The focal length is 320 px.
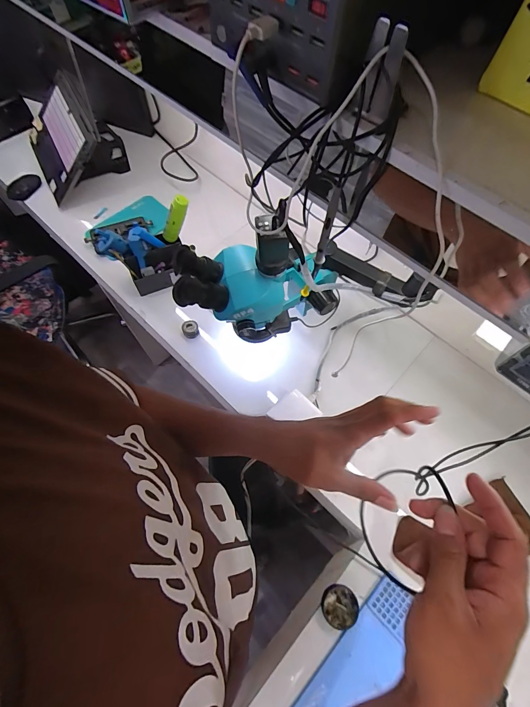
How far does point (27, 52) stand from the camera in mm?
811

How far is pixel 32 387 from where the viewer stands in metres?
0.248

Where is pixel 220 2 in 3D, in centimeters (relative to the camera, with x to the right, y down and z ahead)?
(-3.7, -29.6, 27.4)

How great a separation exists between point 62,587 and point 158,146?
112.7 cm

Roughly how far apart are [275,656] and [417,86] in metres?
0.796

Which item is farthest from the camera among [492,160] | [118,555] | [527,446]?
[527,446]

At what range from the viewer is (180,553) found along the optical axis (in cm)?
27.8

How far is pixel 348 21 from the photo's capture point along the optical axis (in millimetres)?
236

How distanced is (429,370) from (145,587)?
0.781 m

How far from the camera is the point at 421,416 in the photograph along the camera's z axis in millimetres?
323

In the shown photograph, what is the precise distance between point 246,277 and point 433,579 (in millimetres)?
425

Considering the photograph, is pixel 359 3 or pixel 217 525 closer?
pixel 359 3

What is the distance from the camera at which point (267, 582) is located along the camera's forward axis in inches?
47.30

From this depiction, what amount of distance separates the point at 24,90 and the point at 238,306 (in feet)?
3.444

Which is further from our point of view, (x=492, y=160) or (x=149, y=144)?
(x=149, y=144)

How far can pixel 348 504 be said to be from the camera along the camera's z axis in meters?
0.633

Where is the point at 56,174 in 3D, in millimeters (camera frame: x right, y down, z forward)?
(-548, -470, 851)

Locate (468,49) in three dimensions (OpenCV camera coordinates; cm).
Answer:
(21.2, -31.7, 33.7)

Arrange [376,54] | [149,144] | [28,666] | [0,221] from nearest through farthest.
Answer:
[28,666] < [376,54] < [149,144] < [0,221]

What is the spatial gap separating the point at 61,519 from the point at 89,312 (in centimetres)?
146.3

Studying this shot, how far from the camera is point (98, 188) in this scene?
0.939 meters

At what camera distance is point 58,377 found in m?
0.265

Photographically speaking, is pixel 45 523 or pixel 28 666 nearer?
pixel 28 666
